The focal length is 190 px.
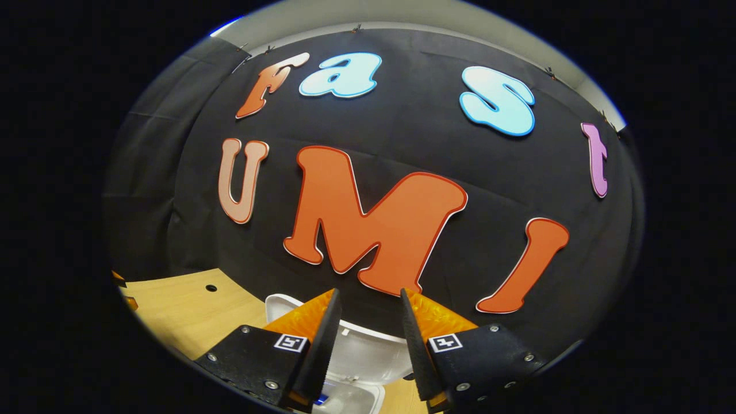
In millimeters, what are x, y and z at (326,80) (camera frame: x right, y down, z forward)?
(-102, -359, 323)

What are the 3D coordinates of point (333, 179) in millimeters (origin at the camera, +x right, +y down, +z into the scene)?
(-70, -73, 348)

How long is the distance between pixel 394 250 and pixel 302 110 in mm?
407

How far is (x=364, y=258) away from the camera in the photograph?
0.359 metres

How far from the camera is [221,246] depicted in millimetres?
554

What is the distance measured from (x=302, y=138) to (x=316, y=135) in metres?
0.038

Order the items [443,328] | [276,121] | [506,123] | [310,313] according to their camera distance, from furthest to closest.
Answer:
[276,121] > [506,123] > [310,313] > [443,328]

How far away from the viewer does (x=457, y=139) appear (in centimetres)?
27.4

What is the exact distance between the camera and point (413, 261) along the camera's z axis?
0.329 meters

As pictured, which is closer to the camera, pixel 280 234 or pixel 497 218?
pixel 497 218

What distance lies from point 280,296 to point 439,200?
28.1 cm

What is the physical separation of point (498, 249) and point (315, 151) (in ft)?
1.394

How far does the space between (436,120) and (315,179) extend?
10.57 inches

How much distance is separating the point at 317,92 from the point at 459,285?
0.575 m

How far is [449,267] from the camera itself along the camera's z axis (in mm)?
313

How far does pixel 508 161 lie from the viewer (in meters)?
0.251

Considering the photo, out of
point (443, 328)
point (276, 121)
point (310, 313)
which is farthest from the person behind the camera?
point (276, 121)

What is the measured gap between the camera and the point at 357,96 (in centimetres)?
31.1

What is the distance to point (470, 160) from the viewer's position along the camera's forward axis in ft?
0.898

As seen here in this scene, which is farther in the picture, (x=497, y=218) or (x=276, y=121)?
(x=276, y=121)

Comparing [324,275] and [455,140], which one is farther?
[324,275]

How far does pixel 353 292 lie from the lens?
0.385 m

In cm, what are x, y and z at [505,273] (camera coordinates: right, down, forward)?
(27.7, 14.2, 27.7)
